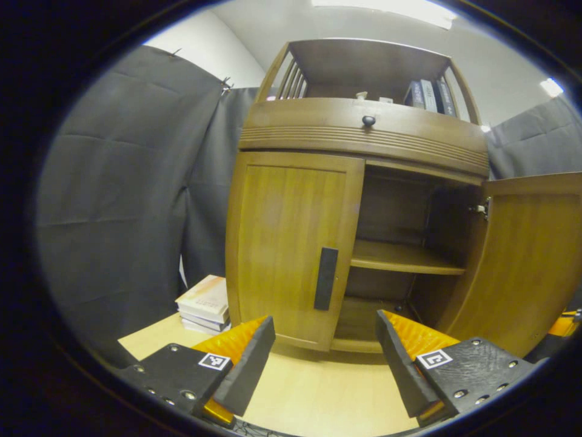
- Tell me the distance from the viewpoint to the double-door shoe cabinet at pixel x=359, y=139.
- 343 millimetres
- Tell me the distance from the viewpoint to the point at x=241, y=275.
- 449 millimetres
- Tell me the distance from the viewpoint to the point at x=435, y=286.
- 427 millimetres
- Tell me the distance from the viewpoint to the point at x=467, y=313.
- 236 millimetres
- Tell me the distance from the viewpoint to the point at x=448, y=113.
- 350 millimetres
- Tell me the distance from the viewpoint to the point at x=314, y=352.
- 484 millimetres
